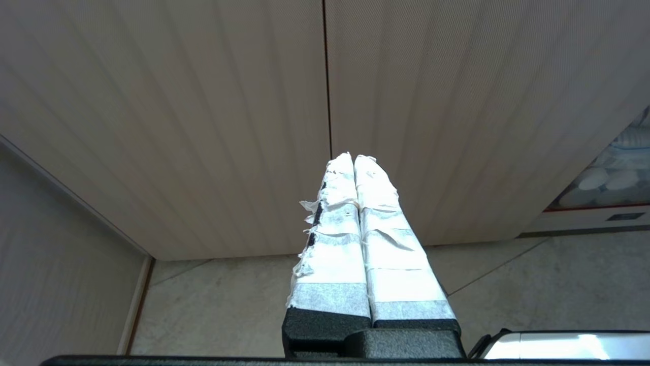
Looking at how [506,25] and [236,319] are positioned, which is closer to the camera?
[506,25]

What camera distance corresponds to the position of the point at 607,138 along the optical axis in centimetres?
48.6

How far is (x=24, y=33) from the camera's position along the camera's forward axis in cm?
31.3

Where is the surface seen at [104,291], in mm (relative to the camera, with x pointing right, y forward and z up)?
(-456, 675, -215)

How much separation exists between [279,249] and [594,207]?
0.73m

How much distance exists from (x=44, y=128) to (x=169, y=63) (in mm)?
215

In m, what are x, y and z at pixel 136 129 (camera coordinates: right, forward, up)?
(-0.242, 0.419, 0.073)

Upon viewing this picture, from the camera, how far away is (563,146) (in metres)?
0.50

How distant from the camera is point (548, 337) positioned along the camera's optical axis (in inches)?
18.80

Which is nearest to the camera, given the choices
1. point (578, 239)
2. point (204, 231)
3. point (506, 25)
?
point (506, 25)

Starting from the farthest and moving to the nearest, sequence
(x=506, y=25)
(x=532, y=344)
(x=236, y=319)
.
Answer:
(x=236, y=319) > (x=532, y=344) > (x=506, y=25)

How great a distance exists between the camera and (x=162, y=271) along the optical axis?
829 mm

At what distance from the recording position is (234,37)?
0.32 m

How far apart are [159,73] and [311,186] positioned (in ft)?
0.91

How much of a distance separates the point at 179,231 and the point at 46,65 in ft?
1.26

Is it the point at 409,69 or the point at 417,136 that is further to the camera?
the point at 417,136

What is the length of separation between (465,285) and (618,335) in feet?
1.05

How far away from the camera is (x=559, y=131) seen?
468 millimetres

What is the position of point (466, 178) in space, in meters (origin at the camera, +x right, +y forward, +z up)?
(0.237, 0.556, 0.014)

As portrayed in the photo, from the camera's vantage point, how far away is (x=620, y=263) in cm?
79.3

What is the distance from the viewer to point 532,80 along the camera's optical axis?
0.39 metres

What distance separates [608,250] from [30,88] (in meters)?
1.16

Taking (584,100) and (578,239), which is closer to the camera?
(584,100)
